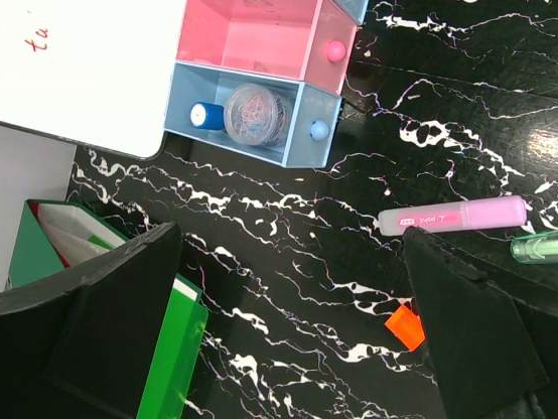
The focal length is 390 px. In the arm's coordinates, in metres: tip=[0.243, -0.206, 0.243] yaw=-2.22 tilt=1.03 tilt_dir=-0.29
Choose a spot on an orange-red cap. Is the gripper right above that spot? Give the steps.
Orange-red cap: pixel (403, 323)
Going straight down, the gripper lands at: (426, 218)
Error right in the image ≈ -0.018 m
Error up in the image ≈ -0.093 m
Image right, in the arm's axes = (cos(yaw), sin(yaw)) = (cos(-2.22), sin(-2.22)) = (-0.605, -0.797)
Image up, in the arm's axes = (-sin(yaw), cos(yaw)) = (0.797, -0.605)
Move = error right × image right + error up × image up = -0.018 × (-0.605, -0.797) + (-0.093) × (0.797, -0.605) = (-0.063, 0.071) m
New position = tip + move = (0.243, -0.206) + (-0.063, 0.071) = (0.180, -0.135) m
Length of the move = √((-0.063)² + 0.071²) = 0.095 m
Lined up (within 0.02 m)? 0.095 ≥ 0.02, so no
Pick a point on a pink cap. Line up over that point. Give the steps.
Pink cap: pixel (498, 212)
Going straight down, the gripper lands at: (426, 218)
Error right in the image ≈ 0.059 m
Error up in the image ≈ 0.007 m
Image right, in the arm's axes = (cos(yaw), sin(yaw)) = (cos(-2.22), sin(-2.22)) = (-0.605, -0.797)
Image up, in the arm's axes = (-sin(yaw), cos(yaw)) = (0.797, -0.605)
Move = error right × image right + error up × image up = 0.059 × (-0.605, -0.797) + 0.007 × (0.797, -0.605) = (-0.030, -0.051) m
New position = tip + move = (0.243, -0.206) + (-0.030, -0.051) = (0.213, -0.257) m
Length of the move = √((-0.030)² + (-0.051)²) = 0.059 m
Already lined up (within 0.02 m)? 0.059 ≥ 0.02, so no
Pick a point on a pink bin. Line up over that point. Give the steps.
Pink bin: pixel (296, 36)
Going straight down, the gripper lands at: (426, 218)
Error right in the image ≈ -0.131 m
Error up in the image ≈ 0.191 m
Image right, in the arm's axes = (cos(yaw), sin(yaw)) = (cos(-2.22), sin(-2.22)) = (-0.605, -0.797)
Image up, in the arm's axes = (-sin(yaw), cos(yaw)) = (0.797, -0.605)
Move = error right × image right + error up × image up = -0.131 × (-0.605, -0.797) + 0.191 × (0.797, -0.605) = (0.231, -0.011) m
New position = tip + move = (0.243, -0.206) + (0.231, -0.011) = (0.474, -0.217) m
Length of the move = √(0.231² + (-0.011)²) = 0.231 m
Already lined up (within 0.02 m)? 0.231 ≥ 0.02, so no
